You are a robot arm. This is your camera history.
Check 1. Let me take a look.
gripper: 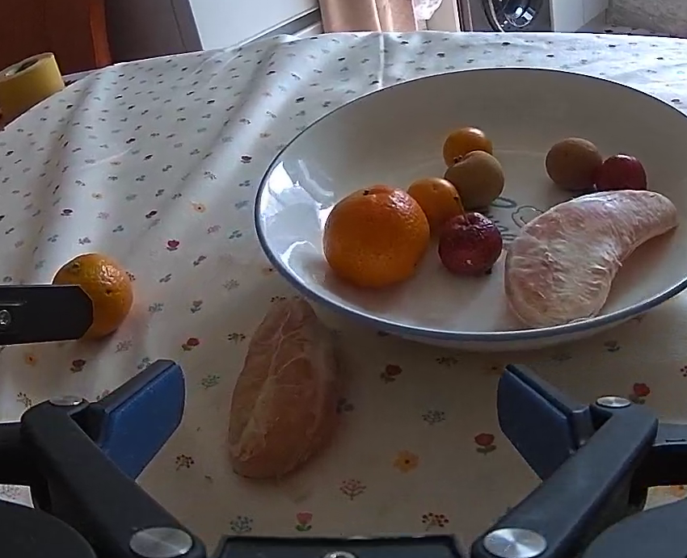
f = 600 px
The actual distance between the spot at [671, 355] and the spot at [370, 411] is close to 4 inches.
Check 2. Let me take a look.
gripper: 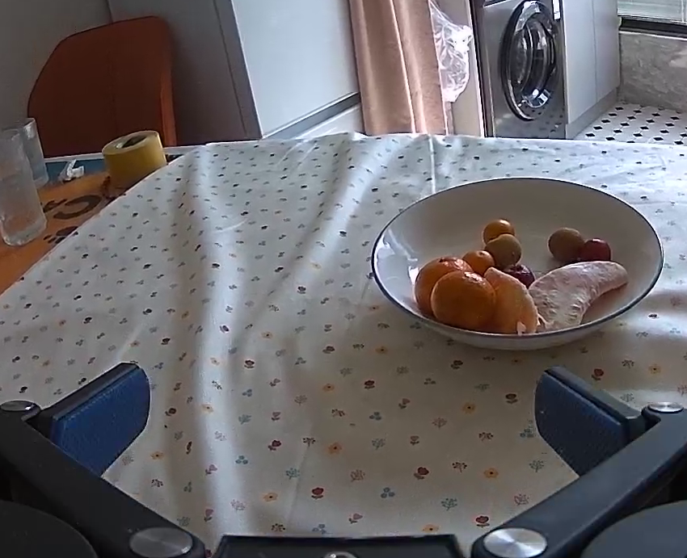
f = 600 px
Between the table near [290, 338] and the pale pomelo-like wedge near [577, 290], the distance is 8 inches.
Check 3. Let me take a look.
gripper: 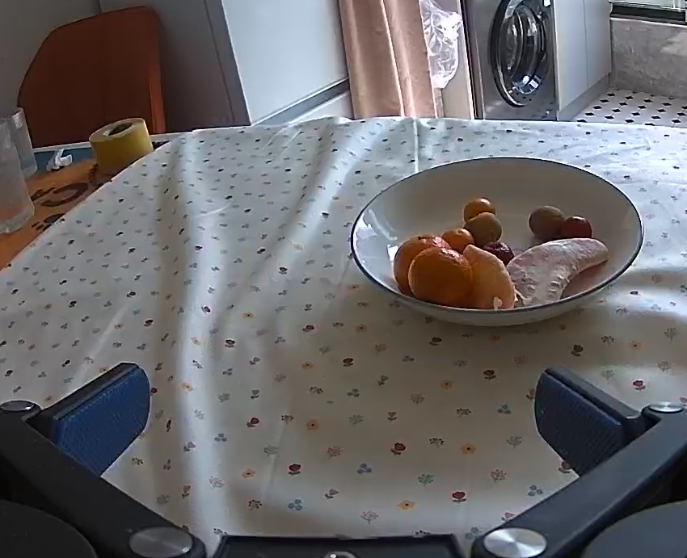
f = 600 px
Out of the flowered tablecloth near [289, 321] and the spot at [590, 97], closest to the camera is the flowered tablecloth near [289, 321].
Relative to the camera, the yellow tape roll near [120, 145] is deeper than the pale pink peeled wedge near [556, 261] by 13 inches.
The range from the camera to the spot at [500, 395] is 13 inches.
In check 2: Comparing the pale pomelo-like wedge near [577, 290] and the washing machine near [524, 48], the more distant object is the washing machine.
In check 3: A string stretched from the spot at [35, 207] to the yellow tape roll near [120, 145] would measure 5 inches.
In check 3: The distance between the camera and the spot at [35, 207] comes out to 28 inches.
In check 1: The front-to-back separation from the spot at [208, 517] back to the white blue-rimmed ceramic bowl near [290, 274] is 1 inch.
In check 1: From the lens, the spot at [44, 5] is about 41 inches away.
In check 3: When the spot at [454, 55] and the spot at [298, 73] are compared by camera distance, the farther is the spot at [454, 55].
